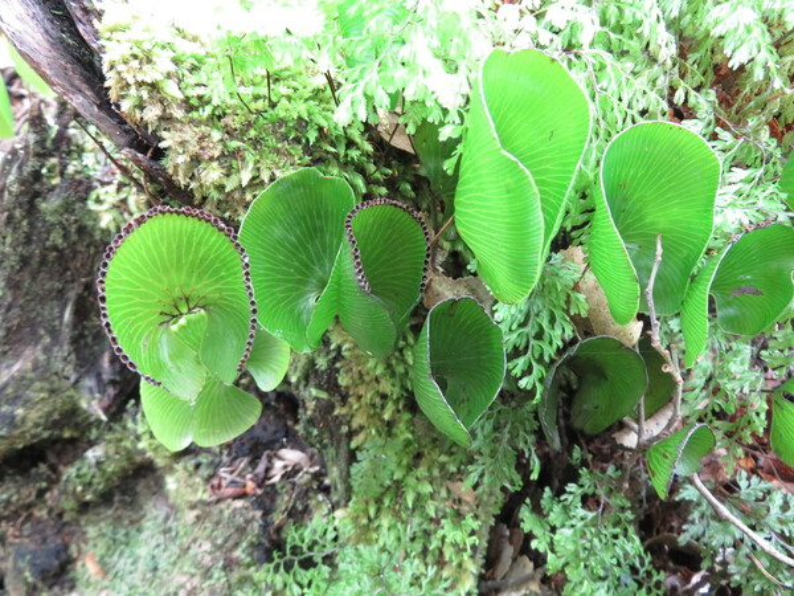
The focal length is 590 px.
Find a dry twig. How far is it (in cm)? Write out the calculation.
Position in the image: (661, 350)
Edge pixels: (658, 236), (666, 432)
Apparent span = sqrt((666 - 658)^2 + (432 - 236)^2) = 196 px
True span: about 8.4 cm
Distance = focal length * true span / apparent span = 590 * 8.4 / 196 = 25.3 cm
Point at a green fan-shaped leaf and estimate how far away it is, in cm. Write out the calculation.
Position in the image: (519, 164)
Edge pixels: (500, 297), (535, 50)
Apparent span = sqrt((535 - 500)^2 + (297 - 50)^2) = 249 px
True span: about 8.4 cm
Distance = focal length * true span / apparent span = 590 * 8.4 / 249 = 19.9 cm
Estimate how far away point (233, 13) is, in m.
0.24
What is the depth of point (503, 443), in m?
0.32
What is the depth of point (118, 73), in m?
0.28
